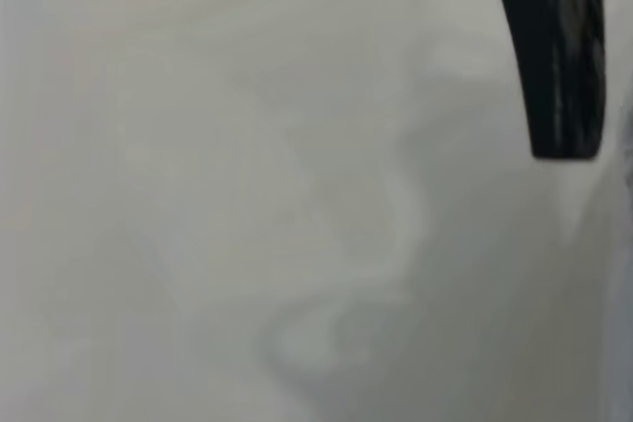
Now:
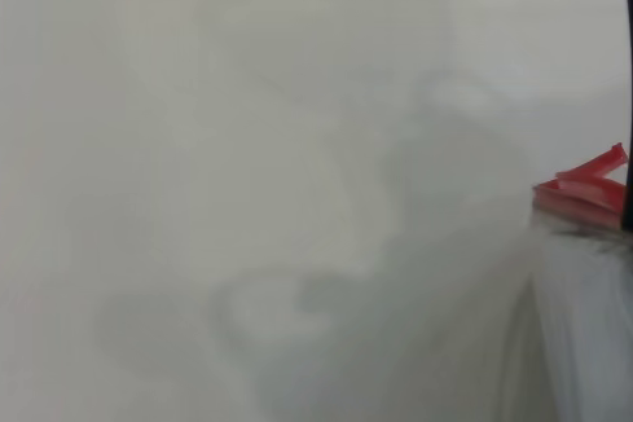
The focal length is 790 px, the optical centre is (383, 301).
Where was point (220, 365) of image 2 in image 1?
[280, 385]
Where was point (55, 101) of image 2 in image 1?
[73, 176]
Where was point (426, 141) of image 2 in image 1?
[425, 121]
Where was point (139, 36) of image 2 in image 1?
[134, 94]
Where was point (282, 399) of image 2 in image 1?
[345, 403]
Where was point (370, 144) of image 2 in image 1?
[372, 138]
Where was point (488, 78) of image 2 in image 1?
[472, 41]
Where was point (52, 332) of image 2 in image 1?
[123, 391]
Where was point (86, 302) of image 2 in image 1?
[146, 356]
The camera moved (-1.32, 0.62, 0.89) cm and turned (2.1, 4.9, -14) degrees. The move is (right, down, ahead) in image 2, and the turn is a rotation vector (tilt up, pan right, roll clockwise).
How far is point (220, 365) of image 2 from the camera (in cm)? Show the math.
In image 1: (280, 385)
Lens distortion: small
With the camera's turn undone = (280, 385) rotated by (-2.1, -4.9, 14) degrees = (189, 379)
Parallax in x = 189 - 220 = -31 px
Pixels from centre = 189 - 383 = -194 px
Depth = (focal length * move right - pixels from centre * move ahead) / parallax = (790 * (-1.32) - (-194) * 0.89) / (-31) = (-1042.8 - (-172.66)) / (-31) = -870.14 / (-31) = 28.1 cm
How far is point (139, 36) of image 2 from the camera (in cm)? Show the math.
In image 1: (134, 94)
Lens distortion: small
With the camera's turn undone = (134, 94) rotated by (-2.1, -4.9, 14) degrees = (117, 56)
Parallax in x = 117 - 139 = -22 px
Pixels from centre = 117 - 383 = -266 px
Depth = (focal length * move right - pixels from centre * move ahead) / parallax = (790 * (-1.32) - (-266) * 0.89) / (-22) = (-1042.8 - (-236.74)) / (-22) = -806.06 / (-22) = 36.6 cm
